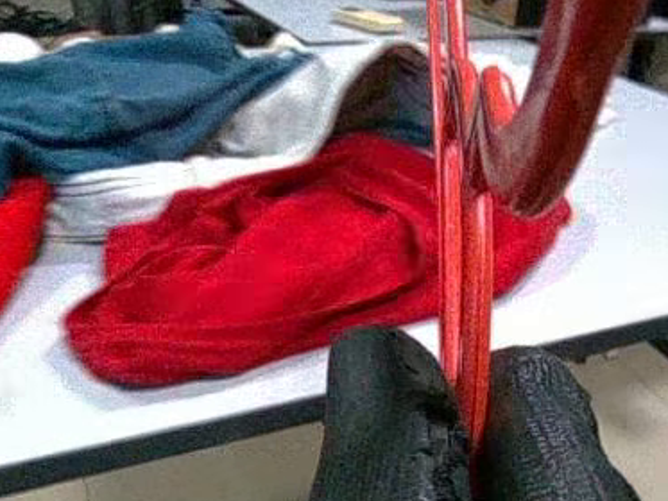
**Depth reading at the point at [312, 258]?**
Around 14.9 inches

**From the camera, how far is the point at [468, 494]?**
Around 2.5 inches

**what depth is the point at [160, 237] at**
Around 15.9 inches

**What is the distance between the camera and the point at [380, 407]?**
Around 2.7 inches

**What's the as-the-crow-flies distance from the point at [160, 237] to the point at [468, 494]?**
Around 14.1 inches

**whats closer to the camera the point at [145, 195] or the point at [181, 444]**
The point at [181, 444]

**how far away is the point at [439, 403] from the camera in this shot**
Around 2.8 inches

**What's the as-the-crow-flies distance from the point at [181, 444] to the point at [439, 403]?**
Around 9.5 inches

